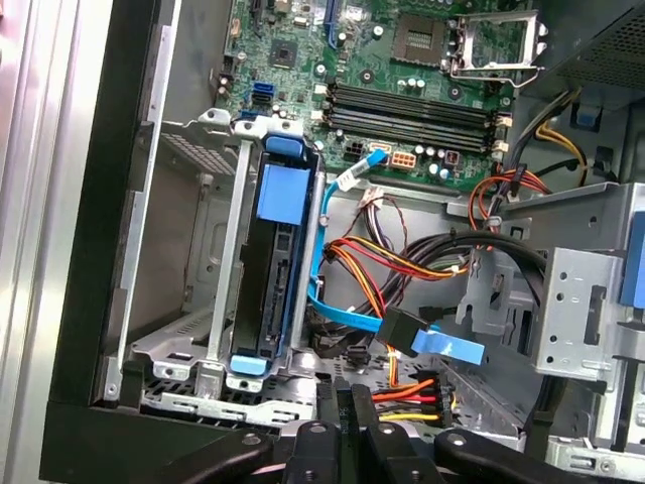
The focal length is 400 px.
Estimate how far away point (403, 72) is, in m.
0.333
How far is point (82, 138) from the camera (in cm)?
34.5
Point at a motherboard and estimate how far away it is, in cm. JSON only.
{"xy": [355, 68], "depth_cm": 33.2}
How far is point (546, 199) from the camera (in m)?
0.252
